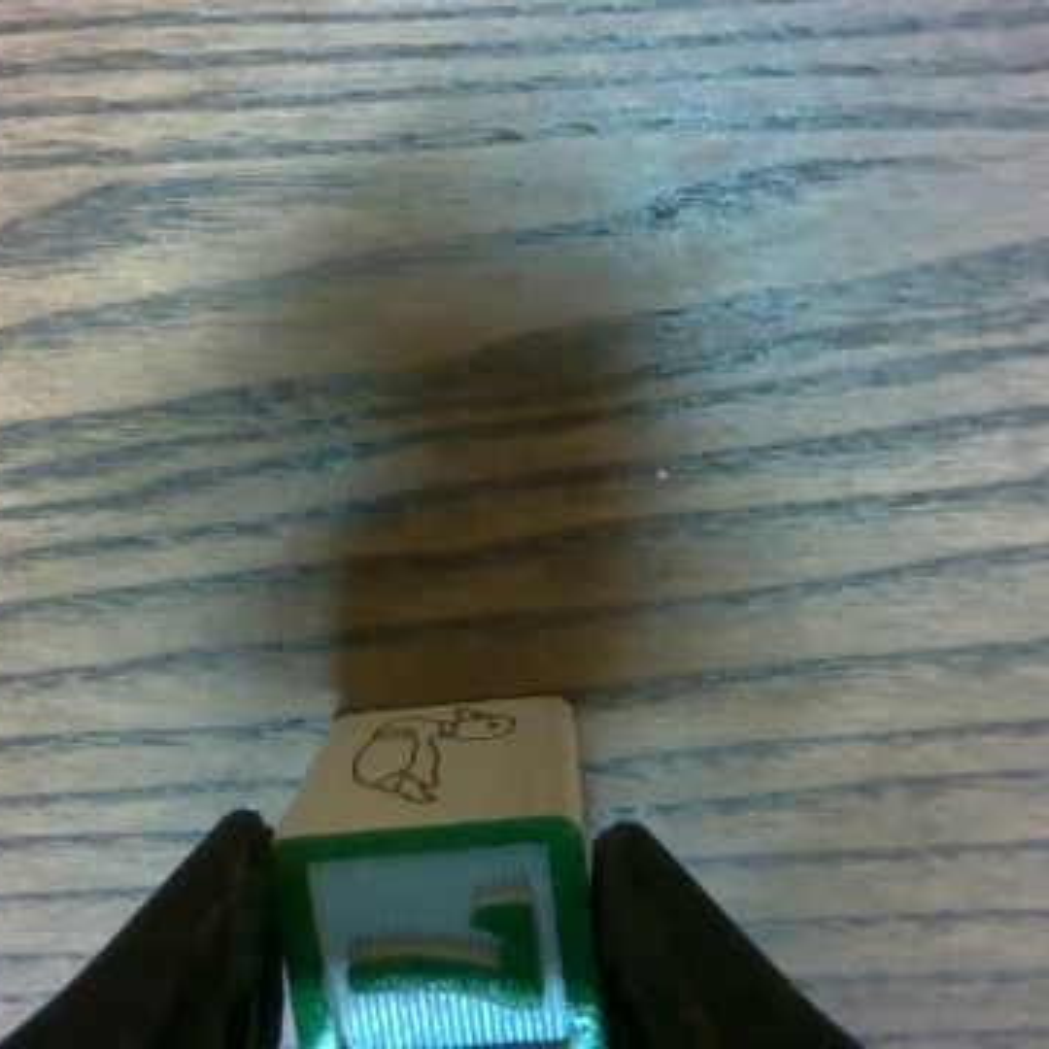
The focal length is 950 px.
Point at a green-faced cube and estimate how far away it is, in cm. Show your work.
Position in the image: (432, 901)
Opposite edges: (279, 894), (587, 870)
Size in the image = √((587 − 279)² + (894 − 870)²) = 309 px
Real size ≈ 2.8 cm
Depth = focal length × real size ÷ size in the image = 950 × 2.8 ÷ 309 = 8.6 cm
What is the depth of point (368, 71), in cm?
10.5
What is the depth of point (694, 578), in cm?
11.2
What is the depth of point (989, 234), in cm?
10.3
